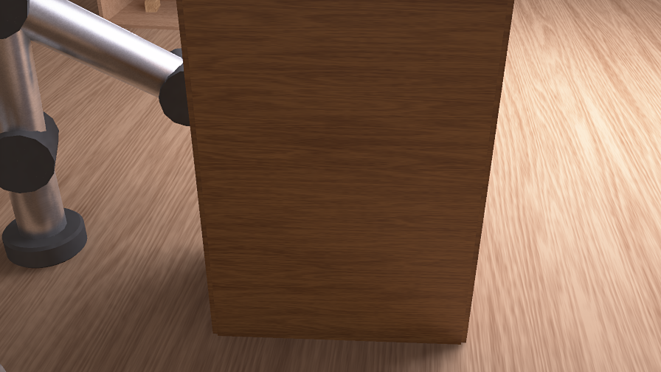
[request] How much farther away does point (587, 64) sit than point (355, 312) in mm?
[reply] Roughly 819 mm.
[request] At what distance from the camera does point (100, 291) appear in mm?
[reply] Roughly 929 mm.
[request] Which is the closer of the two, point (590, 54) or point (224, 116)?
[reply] Point (224, 116).
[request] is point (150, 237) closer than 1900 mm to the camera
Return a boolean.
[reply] True
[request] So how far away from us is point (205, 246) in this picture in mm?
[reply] Roughly 792 mm.
